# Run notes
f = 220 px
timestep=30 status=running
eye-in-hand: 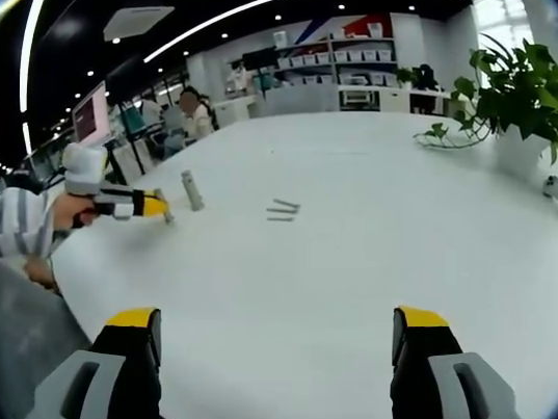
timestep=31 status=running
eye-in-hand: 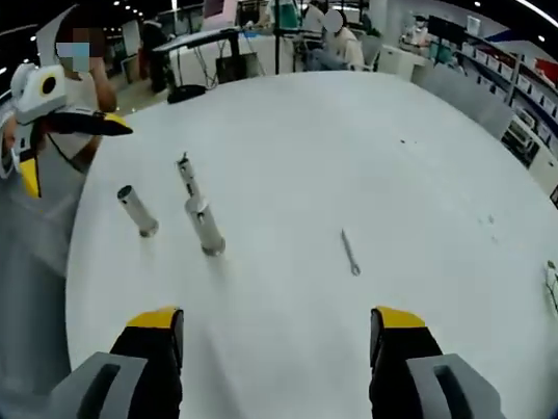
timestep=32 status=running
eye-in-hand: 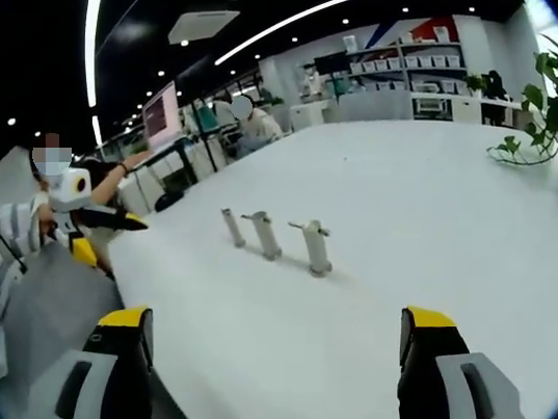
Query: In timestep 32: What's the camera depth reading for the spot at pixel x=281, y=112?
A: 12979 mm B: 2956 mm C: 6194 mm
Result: B
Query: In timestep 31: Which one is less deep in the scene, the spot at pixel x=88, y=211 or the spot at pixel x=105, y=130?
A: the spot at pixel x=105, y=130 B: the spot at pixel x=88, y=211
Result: A
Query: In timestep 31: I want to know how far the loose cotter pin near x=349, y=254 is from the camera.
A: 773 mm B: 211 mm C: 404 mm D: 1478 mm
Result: B
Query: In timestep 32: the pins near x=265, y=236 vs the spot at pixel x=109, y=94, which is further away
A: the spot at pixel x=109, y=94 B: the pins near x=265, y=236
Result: A
